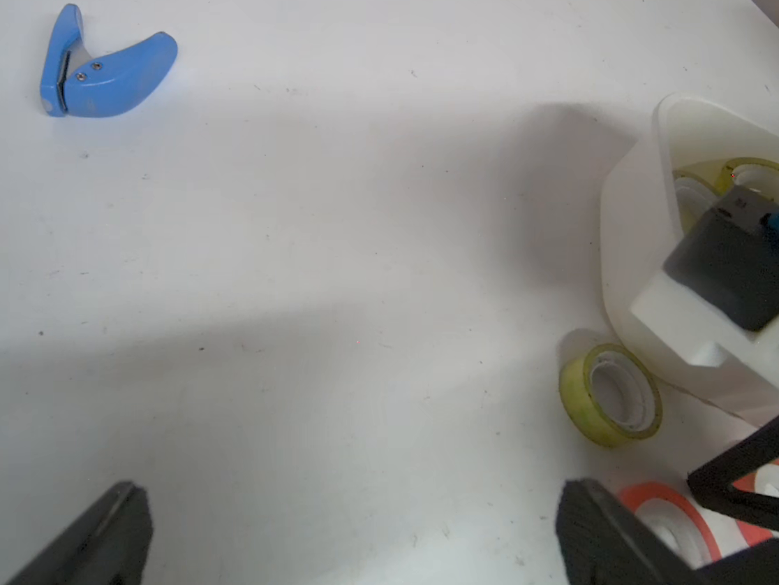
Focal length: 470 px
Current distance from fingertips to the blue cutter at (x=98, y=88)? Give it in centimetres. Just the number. 20.5
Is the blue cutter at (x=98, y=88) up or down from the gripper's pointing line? up
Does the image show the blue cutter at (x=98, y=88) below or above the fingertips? above
